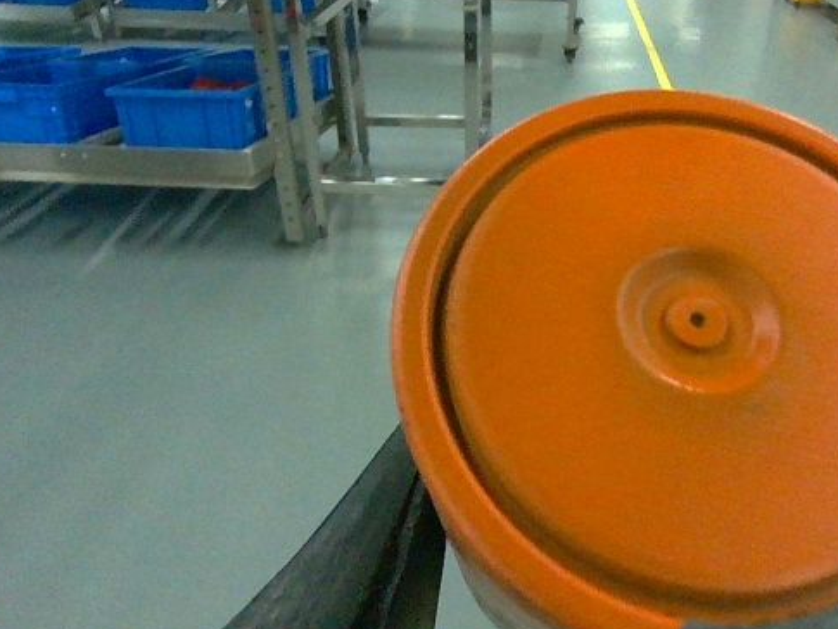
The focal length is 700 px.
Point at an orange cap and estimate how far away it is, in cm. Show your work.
Location: (700, 363)
Edge pixels: (626, 94), (764, 620)
Span in pixels = √((764 - 626)² + (620 - 94)²) = 544 px
True span ≈ 5.1 cm
Distance from the camera = focal length · true span / span in pixels = 700 · 5.1 / 544 = 6.6 cm
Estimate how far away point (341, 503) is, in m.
0.08
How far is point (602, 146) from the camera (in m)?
0.07
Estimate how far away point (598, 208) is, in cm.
6.5
